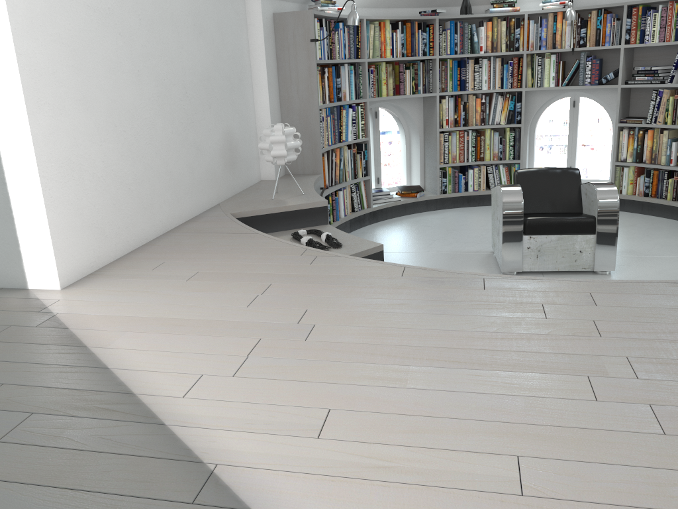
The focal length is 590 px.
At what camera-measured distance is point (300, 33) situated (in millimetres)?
4890

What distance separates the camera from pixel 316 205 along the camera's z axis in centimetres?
409

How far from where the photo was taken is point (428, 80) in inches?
246

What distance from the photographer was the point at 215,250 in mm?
3065

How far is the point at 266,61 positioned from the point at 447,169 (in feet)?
8.55

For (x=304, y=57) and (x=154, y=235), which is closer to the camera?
(x=154, y=235)

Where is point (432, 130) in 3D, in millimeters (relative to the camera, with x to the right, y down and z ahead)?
(1030, -1172, 6455)

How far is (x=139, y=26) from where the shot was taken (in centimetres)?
318

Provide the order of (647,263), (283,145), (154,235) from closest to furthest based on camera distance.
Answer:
(154,235)
(283,145)
(647,263)

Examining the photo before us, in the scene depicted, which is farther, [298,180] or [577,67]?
[577,67]

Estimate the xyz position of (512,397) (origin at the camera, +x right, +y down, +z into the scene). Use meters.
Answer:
(0.46, 0.43, 1.57)

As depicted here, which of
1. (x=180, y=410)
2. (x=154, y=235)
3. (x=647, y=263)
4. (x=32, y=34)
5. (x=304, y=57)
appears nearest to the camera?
(x=180, y=410)

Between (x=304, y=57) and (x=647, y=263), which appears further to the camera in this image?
(x=304, y=57)

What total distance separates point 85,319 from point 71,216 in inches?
24.8

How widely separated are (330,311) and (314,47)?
3.28 metres

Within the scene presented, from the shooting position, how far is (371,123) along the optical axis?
15.5 metres

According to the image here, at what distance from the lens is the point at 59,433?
4.99ft

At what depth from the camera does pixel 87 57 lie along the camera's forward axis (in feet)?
9.04

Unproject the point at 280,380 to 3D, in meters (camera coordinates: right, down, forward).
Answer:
(-0.17, 0.42, 1.73)

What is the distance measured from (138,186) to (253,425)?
2.04 m

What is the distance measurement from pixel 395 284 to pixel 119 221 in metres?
1.51

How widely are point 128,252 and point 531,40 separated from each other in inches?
191

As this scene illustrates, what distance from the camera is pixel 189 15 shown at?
3.74m
